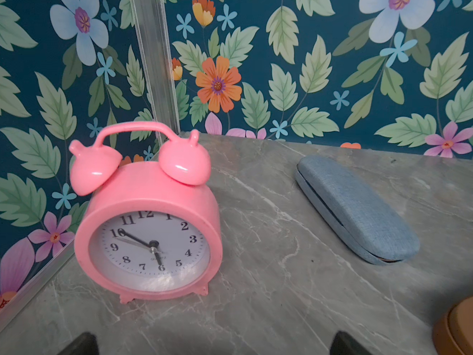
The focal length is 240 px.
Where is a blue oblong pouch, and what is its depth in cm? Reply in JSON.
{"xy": [359, 216], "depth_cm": 23.0}
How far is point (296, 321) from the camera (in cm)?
19.0
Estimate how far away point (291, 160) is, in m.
0.376
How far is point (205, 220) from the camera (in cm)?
15.5
